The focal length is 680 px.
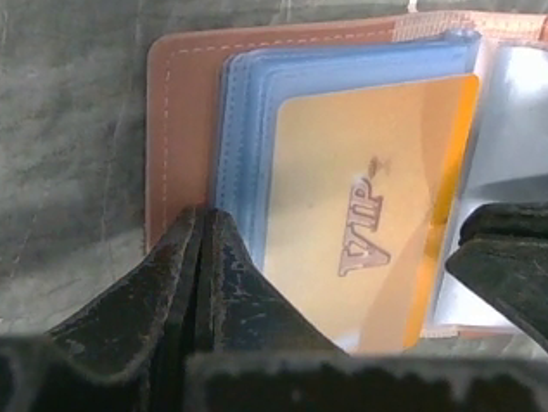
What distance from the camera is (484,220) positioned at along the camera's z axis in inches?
6.59

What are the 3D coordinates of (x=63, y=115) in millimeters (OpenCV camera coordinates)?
(-42, -18, 133)

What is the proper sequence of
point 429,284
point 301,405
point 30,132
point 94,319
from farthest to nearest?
1. point 429,284
2. point 30,132
3. point 94,319
4. point 301,405

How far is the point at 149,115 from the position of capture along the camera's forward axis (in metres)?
0.137

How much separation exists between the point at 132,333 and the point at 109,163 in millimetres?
69

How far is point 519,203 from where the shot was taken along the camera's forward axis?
16.5 cm

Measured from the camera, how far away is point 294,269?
0.165 m

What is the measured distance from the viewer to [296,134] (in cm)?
14.5

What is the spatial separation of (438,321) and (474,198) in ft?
0.131

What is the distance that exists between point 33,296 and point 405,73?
9.7cm

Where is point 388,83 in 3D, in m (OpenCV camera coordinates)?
(0.025, -0.027, 0.149)

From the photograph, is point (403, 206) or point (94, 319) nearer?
point (94, 319)

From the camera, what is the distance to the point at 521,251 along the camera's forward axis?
0.511 feet

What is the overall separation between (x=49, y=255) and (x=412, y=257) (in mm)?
91

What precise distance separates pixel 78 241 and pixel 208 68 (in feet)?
0.159

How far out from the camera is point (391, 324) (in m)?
0.190

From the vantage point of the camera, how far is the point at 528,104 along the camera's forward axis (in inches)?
6.75

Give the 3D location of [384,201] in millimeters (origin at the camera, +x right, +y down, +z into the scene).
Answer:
(27, -1, 166)

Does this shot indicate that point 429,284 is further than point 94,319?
Yes

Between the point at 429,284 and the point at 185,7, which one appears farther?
the point at 429,284

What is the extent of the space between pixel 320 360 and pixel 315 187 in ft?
0.396

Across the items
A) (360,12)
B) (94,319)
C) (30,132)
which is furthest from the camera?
(360,12)

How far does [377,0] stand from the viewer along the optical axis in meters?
0.154
